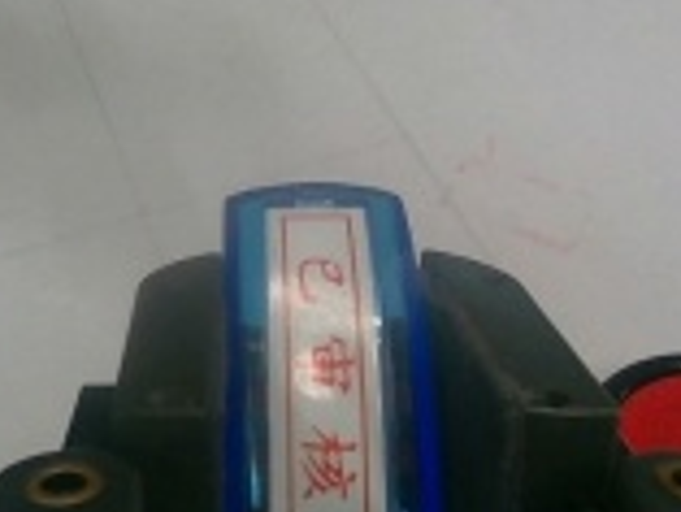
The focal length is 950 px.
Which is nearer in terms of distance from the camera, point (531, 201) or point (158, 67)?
point (531, 201)

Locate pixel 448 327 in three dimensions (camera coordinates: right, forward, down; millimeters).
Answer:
(10, 89, 7)

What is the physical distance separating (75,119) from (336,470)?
27.1 centimetres

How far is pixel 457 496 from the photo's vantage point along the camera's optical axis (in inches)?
3.36

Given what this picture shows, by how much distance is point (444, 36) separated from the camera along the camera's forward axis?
14.07 inches

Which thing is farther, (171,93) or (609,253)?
(171,93)

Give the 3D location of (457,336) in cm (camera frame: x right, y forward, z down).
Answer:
(1.0, 8.8, 0.7)

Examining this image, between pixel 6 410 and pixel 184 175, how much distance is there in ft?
0.33

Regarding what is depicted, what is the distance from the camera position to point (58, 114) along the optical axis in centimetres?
33.0

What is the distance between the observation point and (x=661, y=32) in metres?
0.36

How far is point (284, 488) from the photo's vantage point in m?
0.08

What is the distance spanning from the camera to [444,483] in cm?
8.7

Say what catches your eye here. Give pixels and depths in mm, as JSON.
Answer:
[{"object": "blue stamp", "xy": [327, 423], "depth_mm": 84}]

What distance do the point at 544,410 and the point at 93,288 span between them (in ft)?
0.74

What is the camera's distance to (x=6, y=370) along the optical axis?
262 millimetres

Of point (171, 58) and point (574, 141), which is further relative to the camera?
point (171, 58)

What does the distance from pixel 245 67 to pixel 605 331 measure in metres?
0.16

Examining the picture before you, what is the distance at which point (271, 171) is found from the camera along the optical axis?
0.31m
